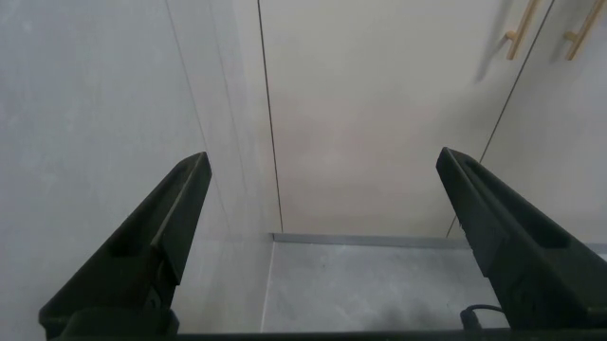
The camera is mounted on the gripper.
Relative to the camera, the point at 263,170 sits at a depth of 23.7 in.
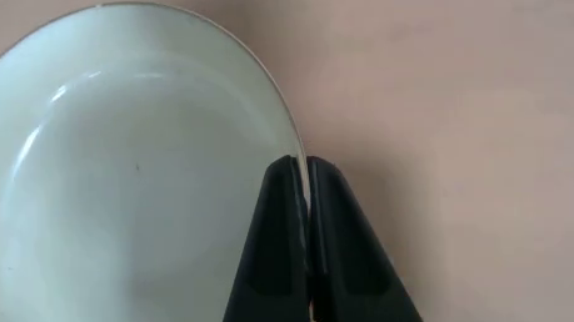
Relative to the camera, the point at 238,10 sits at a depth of 9.1 in.
